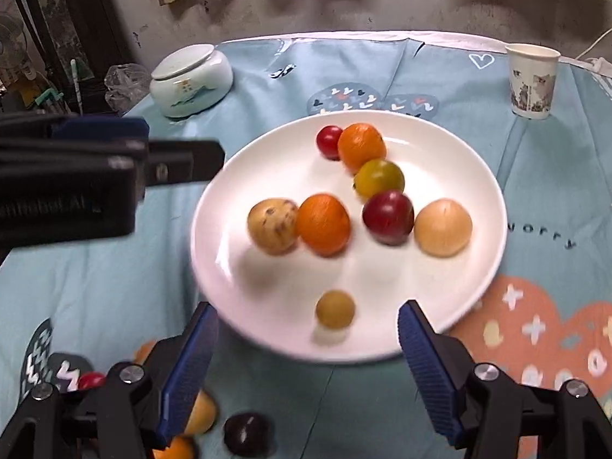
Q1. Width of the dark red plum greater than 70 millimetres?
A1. no

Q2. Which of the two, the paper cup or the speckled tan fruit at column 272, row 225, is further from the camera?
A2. paper cup

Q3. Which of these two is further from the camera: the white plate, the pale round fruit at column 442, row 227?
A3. white plate

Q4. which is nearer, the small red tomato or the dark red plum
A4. dark red plum

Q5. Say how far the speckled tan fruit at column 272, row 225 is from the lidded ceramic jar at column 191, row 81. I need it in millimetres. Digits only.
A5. 310

